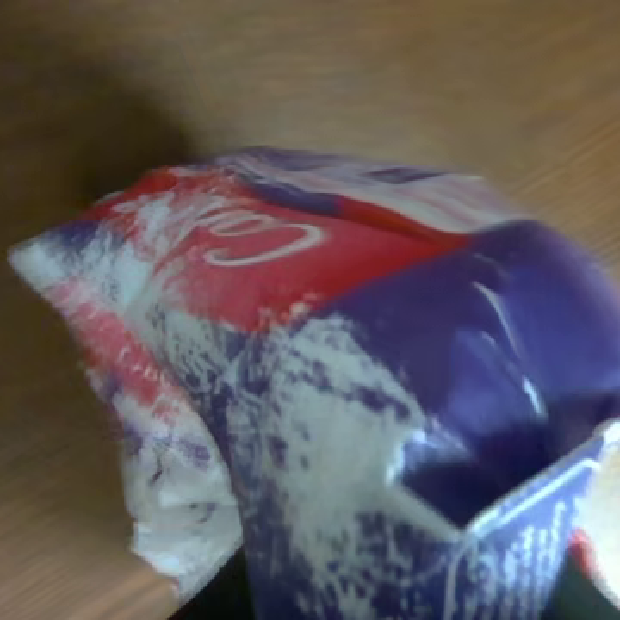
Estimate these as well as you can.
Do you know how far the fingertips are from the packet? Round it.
4 cm.

